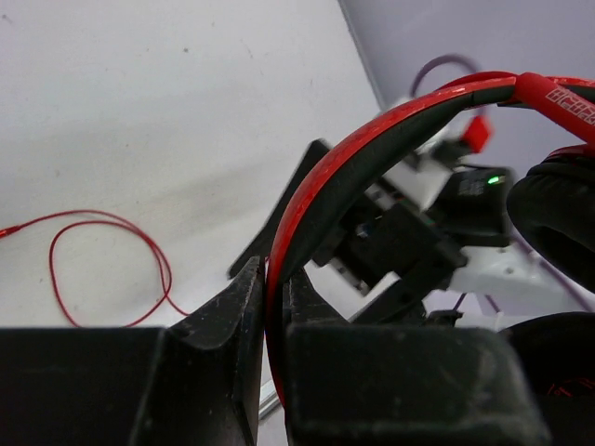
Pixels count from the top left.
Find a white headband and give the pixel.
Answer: The camera can't see the white headband from here.
What is the depth value of the spot at pixel (336,58)? Report lengths in m.
Answer: 0.709 m
Checking: how far is the spot at pixel (280,139) from my camera right now? Report lengths in m.
Answer: 0.595 m
Q: distance between the spot at pixel (356,367) and the red-and-black headband located at (372,156)? Report lengths in m.
Answer: 0.095 m
